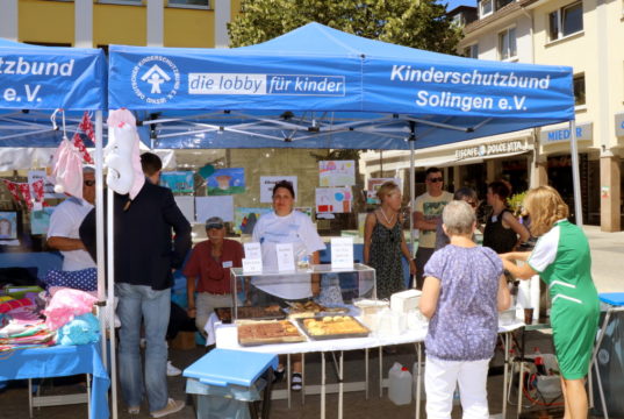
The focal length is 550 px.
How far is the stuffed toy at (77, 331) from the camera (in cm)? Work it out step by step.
Opposite edges: (56, 332), (100, 332)
Real span ≈ 24.2 cm
Span in pixels = 100 - 56 = 44 px
Depth = focal length · real span / span in pixels = 550 · 24.2 / 44 = 302.5 cm
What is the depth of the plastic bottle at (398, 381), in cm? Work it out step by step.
Opposite edges: (398, 362), (398, 405)
Real span ≈ 31.9 cm
Span in pixels = 405 - 362 = 43 px
Depth = focal length · real span / span in pixels = 550 · 31.9 / 43 = 408.0 cm
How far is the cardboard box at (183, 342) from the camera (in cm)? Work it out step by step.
Opposite edges: (169, 344), (196, 344)
Real span ≈ 26.2 cm
Span in pixels = 196 - 169 = 27 px
Depth = focal length · real span / span in pixels = 550 · 26.2 / 27 = 533.7 cm
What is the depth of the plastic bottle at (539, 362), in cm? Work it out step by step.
Opposite edges: (535, 347), (542, 374)
Real span ≈ 19.6 cm
Span in pixels = √((542 - 535)² + (374 - 347)²) = 28 px
Depth = focal length · real span / span in pixels = 550 · 19.6 / 28 = 385.0 cm
